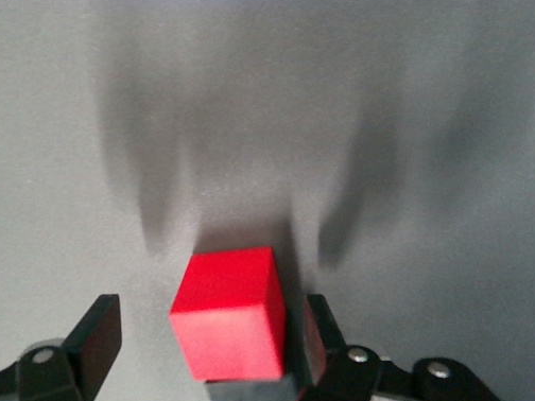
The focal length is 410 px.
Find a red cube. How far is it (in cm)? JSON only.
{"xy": [228, 311], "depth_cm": 13.6}
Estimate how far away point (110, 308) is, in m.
0.145
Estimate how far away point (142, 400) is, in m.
0.208
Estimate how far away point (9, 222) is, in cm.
17.6
